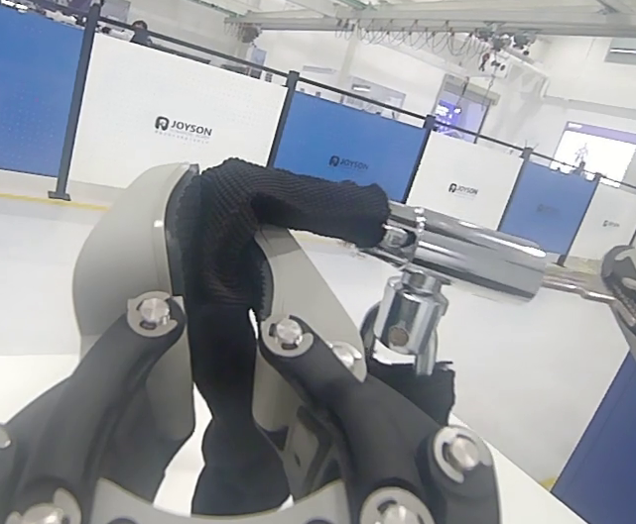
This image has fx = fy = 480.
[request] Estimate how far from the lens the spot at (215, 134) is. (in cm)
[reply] 319.9 centimeters.
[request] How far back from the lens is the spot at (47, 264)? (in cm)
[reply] 201.2 centimeters.
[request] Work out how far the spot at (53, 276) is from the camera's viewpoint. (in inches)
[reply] 76.4 inches.
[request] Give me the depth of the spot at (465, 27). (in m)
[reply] 6.154 meters.
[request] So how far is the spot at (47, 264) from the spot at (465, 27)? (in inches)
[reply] 236.3 inches.
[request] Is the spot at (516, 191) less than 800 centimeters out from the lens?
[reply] Yes.
